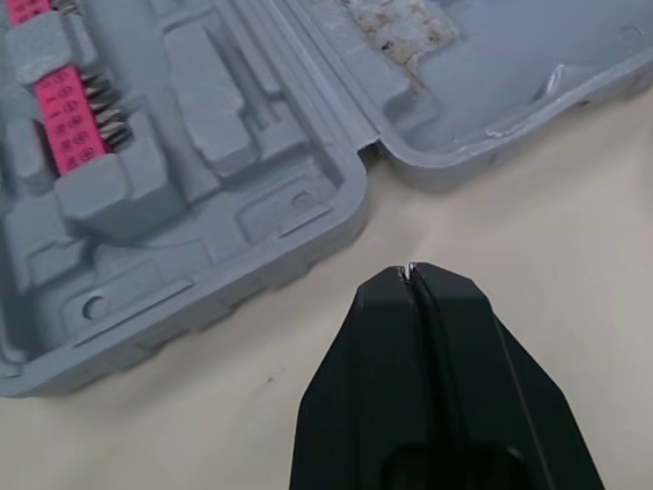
Of the point at (562, 182) and the point at (230, 276), is the latter farther from the camera? Return JSON.
=> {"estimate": false}
camera to the point at (462, 217) distance pls
Measure in cm. Return JSON.
=> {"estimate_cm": 16.3}
Of the two, the point at (432, 357) and the point at (186, 369), which one is farther back? Return JSON.
=> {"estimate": "point at (186, 369)"}
Compared with the point at (8, 54), is the point at (501, 174) closer to the camera? Return JSON.
=> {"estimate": true}
Please estimate how far the point at (8, 54) lies from the point at (186, 369). Measure in cm. Return JSON.
=> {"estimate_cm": 15.4}
